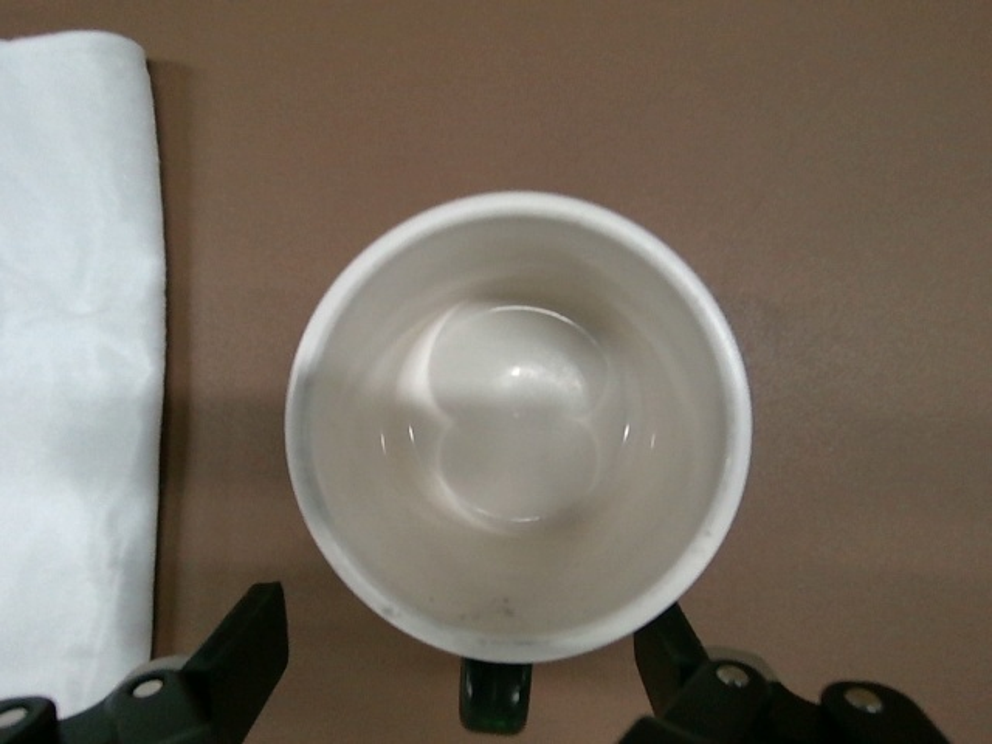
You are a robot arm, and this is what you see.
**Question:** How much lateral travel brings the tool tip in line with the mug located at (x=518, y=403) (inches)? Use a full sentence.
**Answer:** Relative to the jaws, the side-to-side position of the mug located at (x=518, y=403) is 0.7 inches right.

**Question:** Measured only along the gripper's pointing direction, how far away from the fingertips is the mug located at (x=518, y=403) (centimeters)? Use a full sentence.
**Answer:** The gripper's remaining advance to be level with the mug located at (x=518, y=403) is 4.2 centimeters.

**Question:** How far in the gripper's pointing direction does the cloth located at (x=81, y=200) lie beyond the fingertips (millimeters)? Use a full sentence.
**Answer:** Projected onto the approach axis, the distance from the fingertips to the cloth located at (x=81, y=200) comes to 61 millimeters.

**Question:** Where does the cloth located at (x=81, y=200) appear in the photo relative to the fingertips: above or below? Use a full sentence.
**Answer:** The cloth located at (x=81, y=200) appears above the fingertips in the photo.

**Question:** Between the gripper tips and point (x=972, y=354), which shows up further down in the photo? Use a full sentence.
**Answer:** The gripper tips are further down in the photo.

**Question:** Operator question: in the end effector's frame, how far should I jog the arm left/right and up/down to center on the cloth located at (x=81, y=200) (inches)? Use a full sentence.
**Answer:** The sideways and vertical offset from the gripper's axis to the cloth located at (x=81, y=200) is 5.4 inches left and 4.5 inches up.

